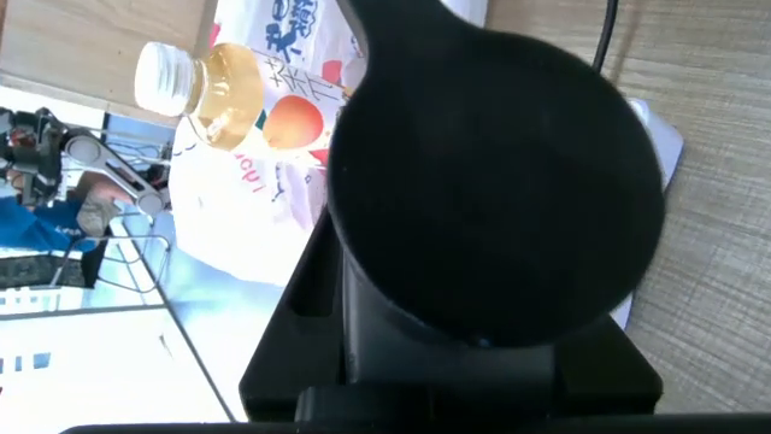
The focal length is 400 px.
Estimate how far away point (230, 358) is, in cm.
206.8
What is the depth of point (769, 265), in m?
0.169
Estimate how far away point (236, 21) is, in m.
0.304
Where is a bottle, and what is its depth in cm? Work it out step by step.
Position in the image: (258, 106)
Endpoints: (218, 147), (253, 51)
Size in the image = √((253 − 218)² + (147 − 51)²) = 102 px
Real size ≈ 6.6 cm
Distance = focal length × real size ÷ size in the image = 400 × 6.6 ÷ 102 = 25.9 cm
